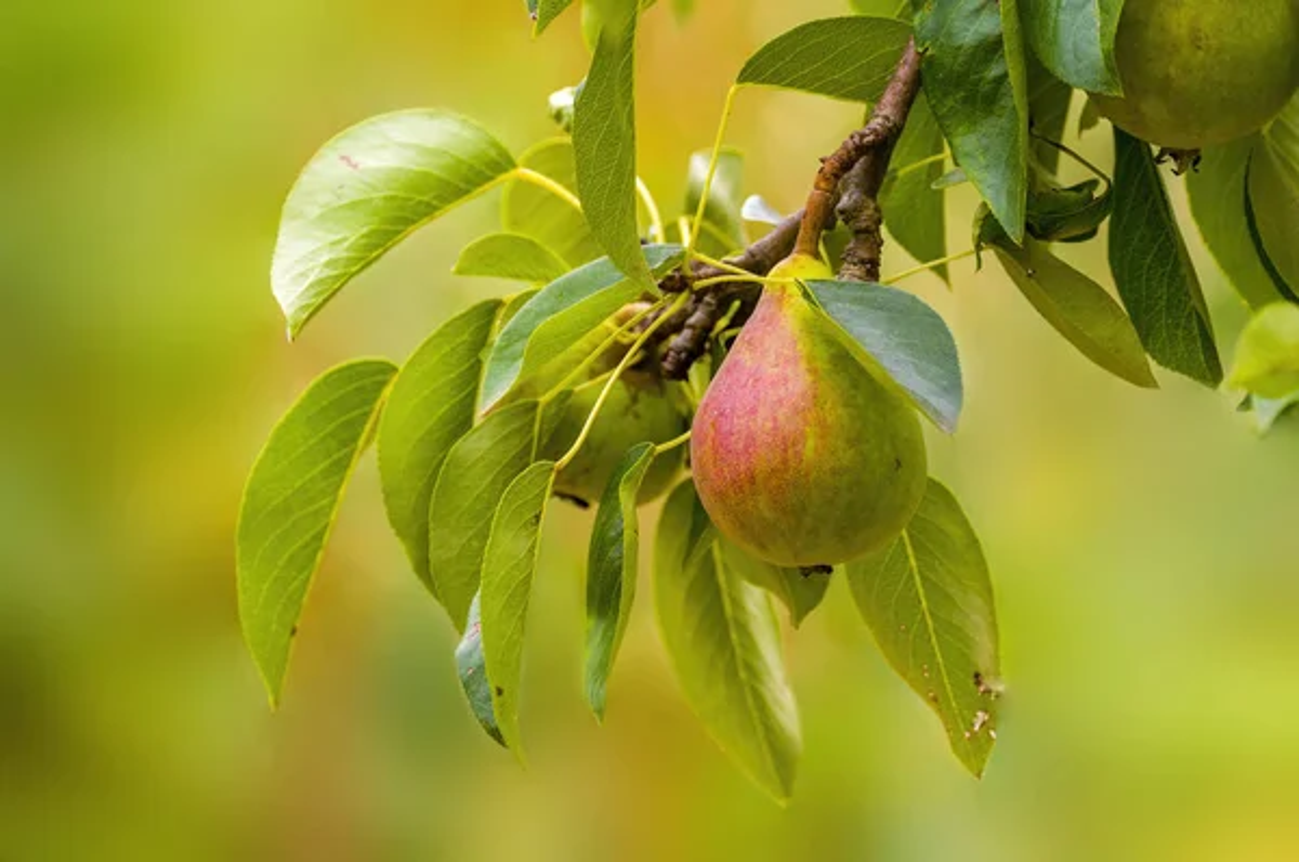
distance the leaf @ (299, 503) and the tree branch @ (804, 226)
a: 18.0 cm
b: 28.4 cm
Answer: a: 18.0 cm
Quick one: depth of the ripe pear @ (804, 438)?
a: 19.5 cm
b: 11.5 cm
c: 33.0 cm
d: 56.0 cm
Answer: d: 56.0 cm
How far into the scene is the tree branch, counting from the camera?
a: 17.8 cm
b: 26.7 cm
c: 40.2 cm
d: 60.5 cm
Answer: d: 60.5 cm
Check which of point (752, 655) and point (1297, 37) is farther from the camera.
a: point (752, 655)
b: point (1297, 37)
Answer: a: point (752, 655)
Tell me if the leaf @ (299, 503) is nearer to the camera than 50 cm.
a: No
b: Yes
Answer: a: No
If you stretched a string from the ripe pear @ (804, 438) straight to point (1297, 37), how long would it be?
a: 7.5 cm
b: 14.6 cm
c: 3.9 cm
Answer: b: 14.6 cm
